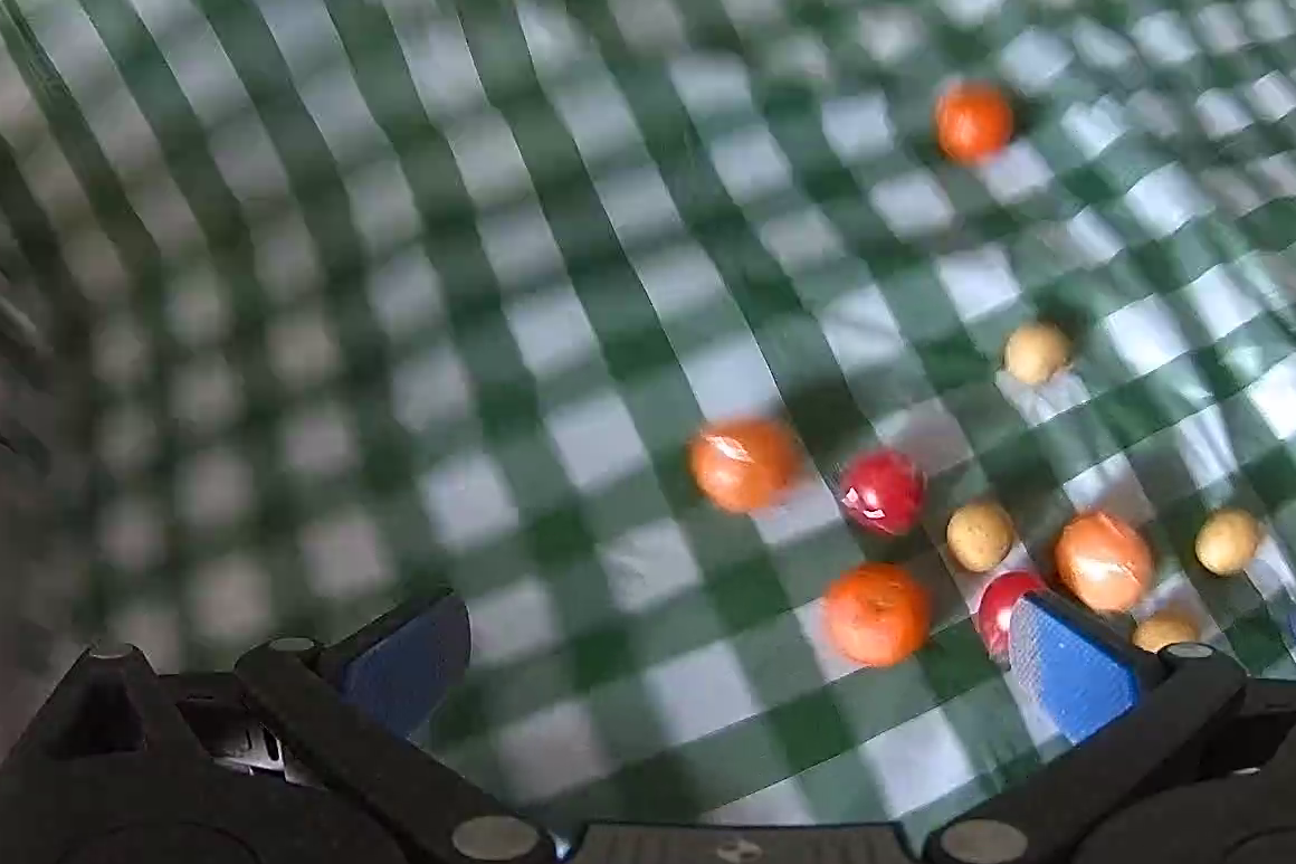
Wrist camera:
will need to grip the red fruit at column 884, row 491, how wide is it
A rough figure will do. My estimate is 3 centimeters.
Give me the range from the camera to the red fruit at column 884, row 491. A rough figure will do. Somewhere near 30 centimeters.
